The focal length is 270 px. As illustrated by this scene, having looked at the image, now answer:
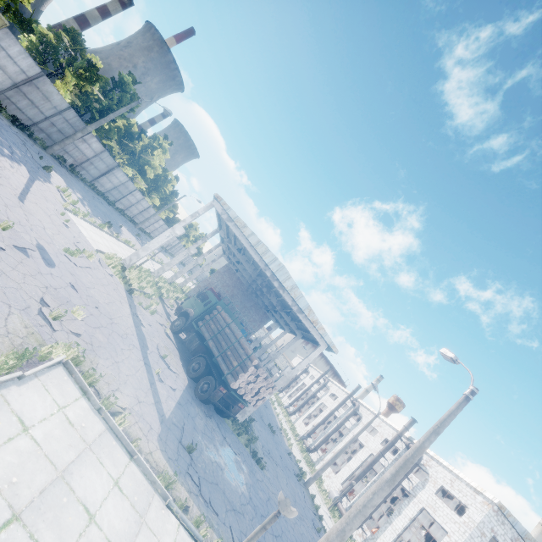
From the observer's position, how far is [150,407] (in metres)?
9.32

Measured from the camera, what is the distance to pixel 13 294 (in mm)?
7098

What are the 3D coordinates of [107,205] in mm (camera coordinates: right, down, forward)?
(-19024, -7659, 31625)

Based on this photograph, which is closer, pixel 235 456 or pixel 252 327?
pixel 235 456

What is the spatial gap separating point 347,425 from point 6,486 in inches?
1719

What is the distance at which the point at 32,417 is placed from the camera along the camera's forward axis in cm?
521

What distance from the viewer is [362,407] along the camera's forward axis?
4122 cm

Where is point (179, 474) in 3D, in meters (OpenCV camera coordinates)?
(-2.77, 6.15, 8.18)

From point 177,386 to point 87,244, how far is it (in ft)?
31.3

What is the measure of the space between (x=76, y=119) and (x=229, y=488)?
27.7 m

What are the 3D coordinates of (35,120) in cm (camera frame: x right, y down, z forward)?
(-1753, -1122, 2022)

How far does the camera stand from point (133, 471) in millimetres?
6605

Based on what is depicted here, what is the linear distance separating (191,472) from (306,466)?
91.4ft

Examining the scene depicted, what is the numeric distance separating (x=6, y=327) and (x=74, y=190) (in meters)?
19.9

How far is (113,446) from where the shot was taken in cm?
658

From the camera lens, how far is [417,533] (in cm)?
6141

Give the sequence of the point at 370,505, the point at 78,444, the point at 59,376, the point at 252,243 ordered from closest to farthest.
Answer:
the point at 78,444 → the point at 59,376 → the point at 370,505 → the point at 252,243

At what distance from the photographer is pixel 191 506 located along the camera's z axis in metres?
7.70

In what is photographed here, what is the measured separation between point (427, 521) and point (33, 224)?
57099 millimetres

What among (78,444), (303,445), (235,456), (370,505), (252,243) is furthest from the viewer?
(303,445)

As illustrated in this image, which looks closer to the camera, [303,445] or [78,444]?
[78,444]

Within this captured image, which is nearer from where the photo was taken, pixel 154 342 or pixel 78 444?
pixel 78 444

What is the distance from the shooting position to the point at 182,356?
661 inches
